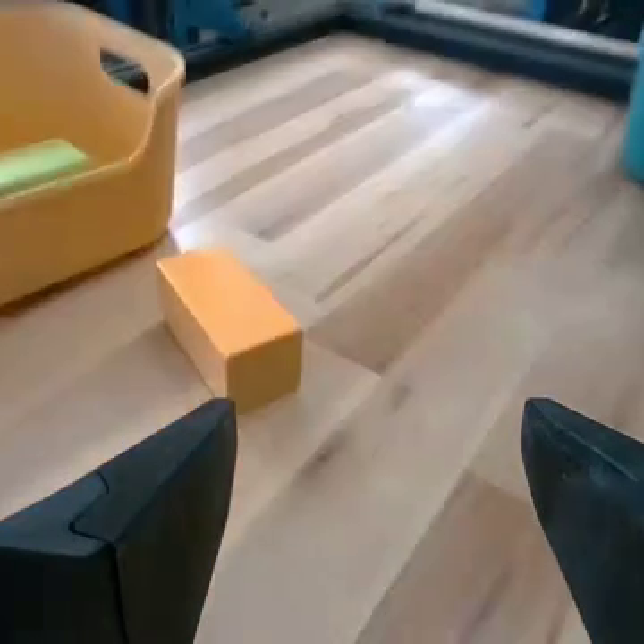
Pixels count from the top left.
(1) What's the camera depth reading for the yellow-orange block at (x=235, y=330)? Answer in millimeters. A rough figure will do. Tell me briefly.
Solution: Measured from the camera, the yellow-orange block at (x=235, y=330) is 193 millimeters away.
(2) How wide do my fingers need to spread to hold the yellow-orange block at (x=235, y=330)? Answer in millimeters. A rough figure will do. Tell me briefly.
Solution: The width across the yellow-orange block at (x=235, y=330) works out to 39 millimeters.
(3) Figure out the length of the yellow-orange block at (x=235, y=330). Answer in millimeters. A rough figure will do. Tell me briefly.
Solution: The span of the yellow-orange block at (x=235, y=330) along its longest direction is 65 millimeters.
